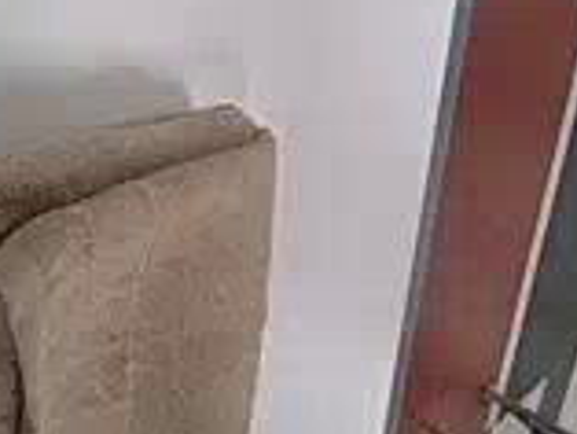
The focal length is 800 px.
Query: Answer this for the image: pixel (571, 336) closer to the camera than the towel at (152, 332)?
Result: No
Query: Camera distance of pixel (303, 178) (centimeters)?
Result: 45.4cm, roughly.
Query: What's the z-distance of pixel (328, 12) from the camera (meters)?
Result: The camera is 0.415m from pixel (328, 12).
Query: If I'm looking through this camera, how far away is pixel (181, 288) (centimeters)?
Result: Maybe 33.0cm.
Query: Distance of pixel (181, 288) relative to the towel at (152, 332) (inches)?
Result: 0.9in or so.
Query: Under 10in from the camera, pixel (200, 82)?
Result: No
